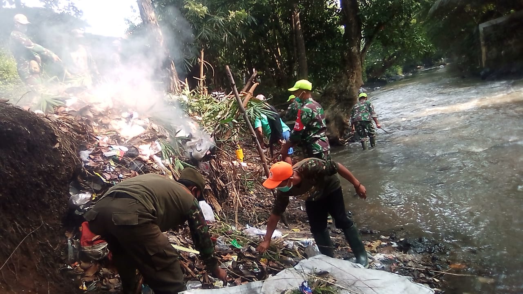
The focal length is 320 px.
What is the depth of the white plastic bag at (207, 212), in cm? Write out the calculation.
Edge pixels: (203, 200), (211, 222)
Real size: about 25.6 cm
Apparent size = sqrt((211 - 203)^2 + (222 - 200)^2) = 23 px
Distance from the camera = focal length * real size / apparent size = 320 * 25.6 / 23 = 356.2 cm
